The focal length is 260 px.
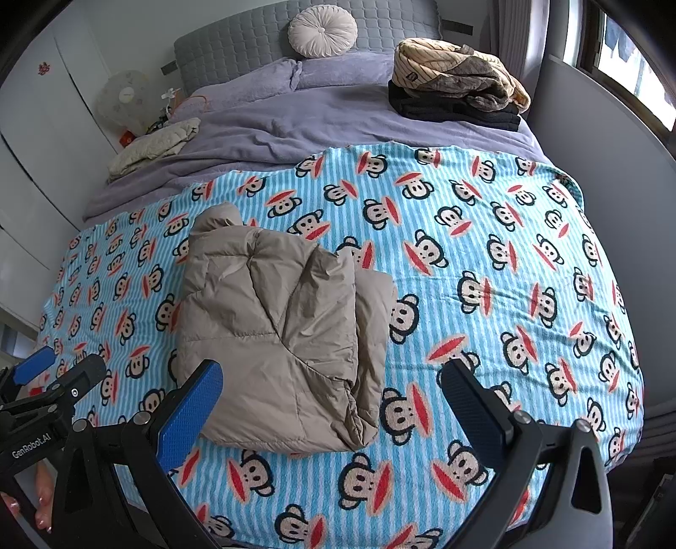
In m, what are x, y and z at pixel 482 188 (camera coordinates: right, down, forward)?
(0.336, -0.217, 0.477)

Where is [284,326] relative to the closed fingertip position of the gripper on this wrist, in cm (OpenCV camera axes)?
(-5.4, 0.8, 15.3)

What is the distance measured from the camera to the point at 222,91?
1020 mm

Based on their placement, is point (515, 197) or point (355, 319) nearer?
point (355, 319)

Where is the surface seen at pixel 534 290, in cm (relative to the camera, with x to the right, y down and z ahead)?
(35.2, 0.6, 34.9)

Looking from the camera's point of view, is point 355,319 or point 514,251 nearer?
point 355,319

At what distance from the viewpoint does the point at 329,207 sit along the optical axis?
47.8cm

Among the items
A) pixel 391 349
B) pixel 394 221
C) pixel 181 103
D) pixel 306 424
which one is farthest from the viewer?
pixel 181 103

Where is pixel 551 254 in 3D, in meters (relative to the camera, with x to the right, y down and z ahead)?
(0.440, -0.064, 0.376)

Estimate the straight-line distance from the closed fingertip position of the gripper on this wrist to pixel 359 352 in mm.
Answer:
170

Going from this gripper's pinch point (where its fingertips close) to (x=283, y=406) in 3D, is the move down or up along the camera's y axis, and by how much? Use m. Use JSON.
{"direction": "down", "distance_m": 0.089}

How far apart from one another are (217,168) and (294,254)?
54.1 cm

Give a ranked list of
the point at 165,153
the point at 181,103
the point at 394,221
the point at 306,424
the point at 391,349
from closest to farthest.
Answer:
the point at 306,424
the point at 391,349
the point at 394,221
the point at 165,153
the point at 181,103

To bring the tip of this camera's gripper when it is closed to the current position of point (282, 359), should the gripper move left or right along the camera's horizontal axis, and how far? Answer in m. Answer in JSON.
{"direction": "left", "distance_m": 0.054}

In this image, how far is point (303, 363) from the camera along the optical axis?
26.7 centimetres

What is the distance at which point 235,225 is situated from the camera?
35.5 centimetres

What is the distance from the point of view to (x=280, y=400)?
0.820 ft

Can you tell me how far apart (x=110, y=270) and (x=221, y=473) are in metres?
0.62

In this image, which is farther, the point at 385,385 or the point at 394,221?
the point at 394,221

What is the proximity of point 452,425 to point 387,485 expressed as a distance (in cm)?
11.2

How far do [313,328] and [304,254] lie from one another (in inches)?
3.60

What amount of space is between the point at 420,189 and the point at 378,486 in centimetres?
51.2

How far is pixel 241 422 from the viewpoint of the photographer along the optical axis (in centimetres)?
23.5

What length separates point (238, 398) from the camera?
24.4 cm

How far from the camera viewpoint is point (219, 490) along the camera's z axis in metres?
0.26

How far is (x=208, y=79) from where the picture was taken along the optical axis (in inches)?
43.85

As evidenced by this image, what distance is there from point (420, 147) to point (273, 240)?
1.625 feet
